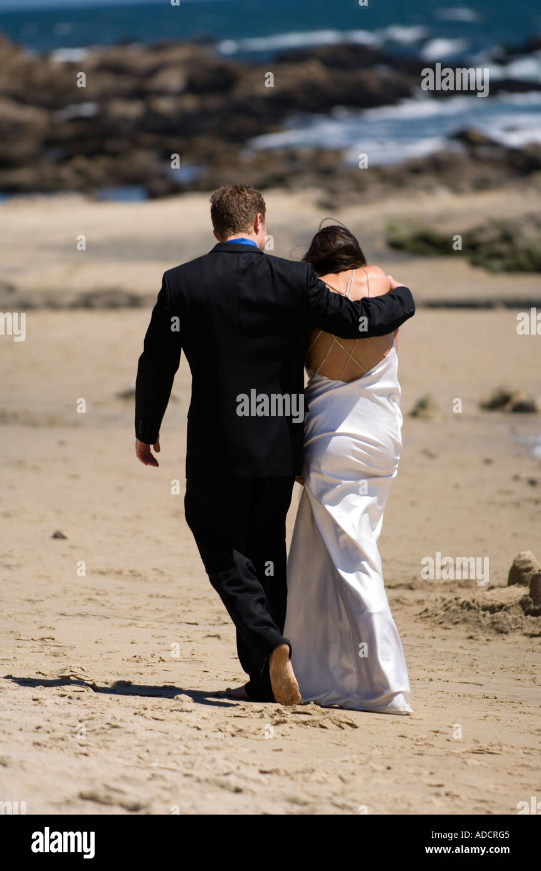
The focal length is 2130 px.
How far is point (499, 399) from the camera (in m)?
19.375
